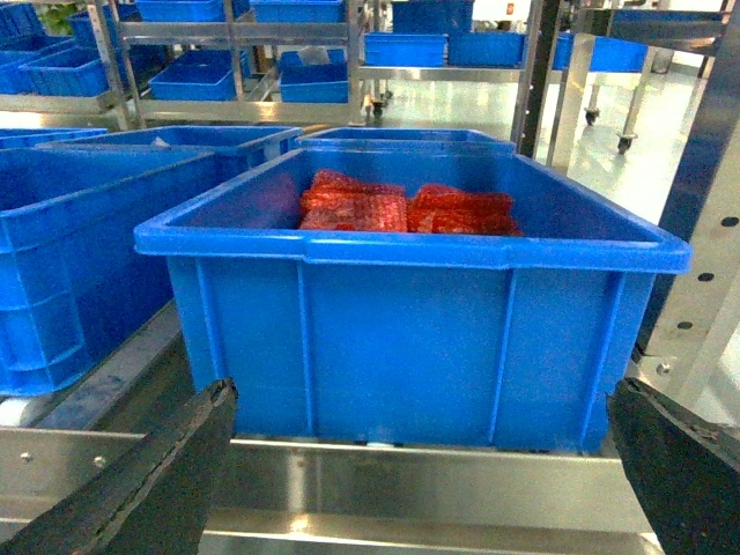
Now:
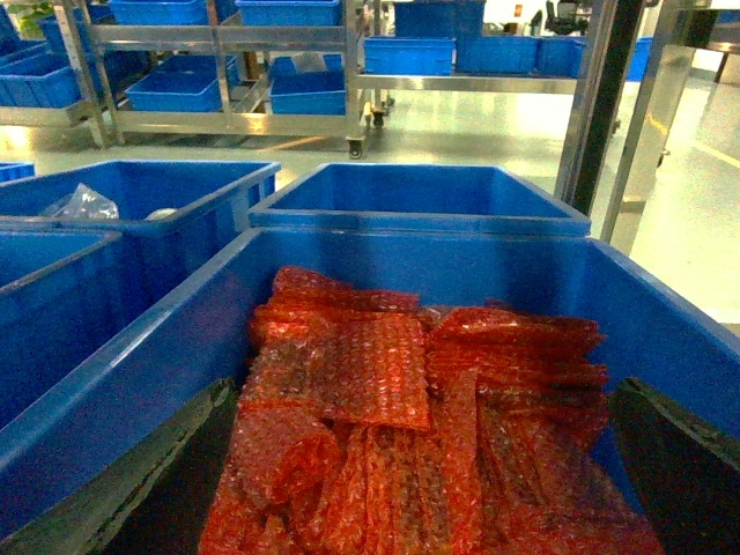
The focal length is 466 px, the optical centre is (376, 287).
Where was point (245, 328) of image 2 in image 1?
[295, 205]
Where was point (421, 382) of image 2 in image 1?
[403, 218]
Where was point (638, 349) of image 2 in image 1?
[528, 200]
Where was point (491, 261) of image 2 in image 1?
[452, 170]
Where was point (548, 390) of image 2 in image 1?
[479, 230]
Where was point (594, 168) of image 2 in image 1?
[537, 123]
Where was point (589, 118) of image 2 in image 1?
[531, 86]
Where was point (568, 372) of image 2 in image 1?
[492, 222]
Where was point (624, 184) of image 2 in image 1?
[558, 134]
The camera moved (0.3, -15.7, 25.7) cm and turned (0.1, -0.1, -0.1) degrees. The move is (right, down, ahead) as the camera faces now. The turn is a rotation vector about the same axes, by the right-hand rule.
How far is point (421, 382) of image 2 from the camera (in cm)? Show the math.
In image 1: (403, 218)
Lens distortion: small
With the camera's turn undone = (403, 218) rotated by (-0.1, 0.1, 0.1) degrees = (404, 219)
Parallax in y = 219 - 382 = -163 px
Pixels from centre = 219 - 287 = -68 px
Depth = (focal length × move down - pixels from centre × move ahead) / parallax = (466 × (-15.7) - (-68) × 25.7) / (-163) = (-7316.2 - (-1747.6)) / (-163) = -5568.6 / (-163) = 34.2 cm
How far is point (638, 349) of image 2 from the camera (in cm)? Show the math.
In image 1: (528, 200)
Lens distortion: small
With the camera's turn undone = (528, 200) rotated by (-0.1, 0.1, 0.1) degrees = (529, 201)
Parallax in y = 201 - 349 = -148 px
Pixels from centre = 201 - 287 = -86 px
Depth = (focal length × move down - pixels from centre × move ahead) / parallax = (466 × (-15.7) - (-86) × 25.7) / (-148) = (-7316.2 - (-2210.2)) / (-148) = -5106 / (-148) = 34.5 cm
